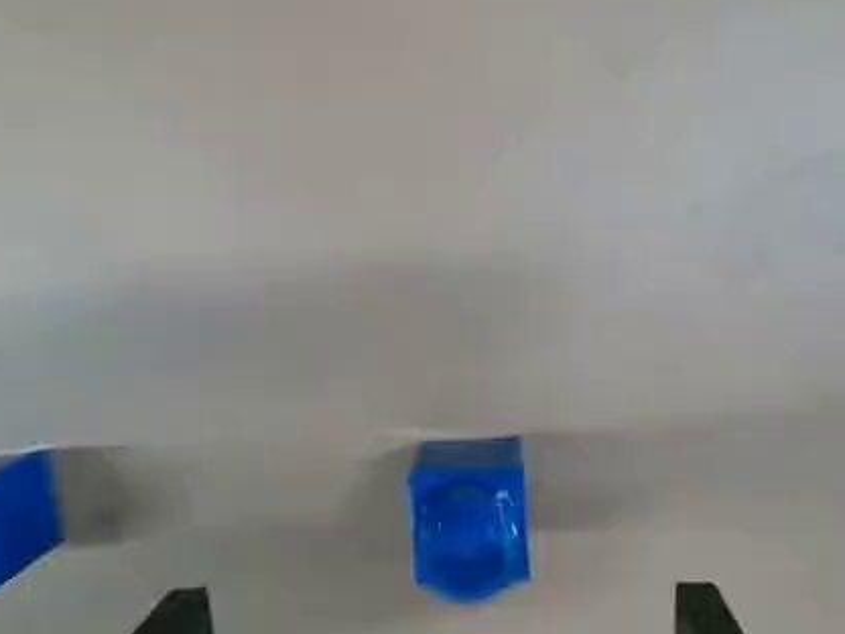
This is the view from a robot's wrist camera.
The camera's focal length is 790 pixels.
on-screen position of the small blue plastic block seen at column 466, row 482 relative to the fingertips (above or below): above
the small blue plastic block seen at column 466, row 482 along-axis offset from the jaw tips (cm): 7.3
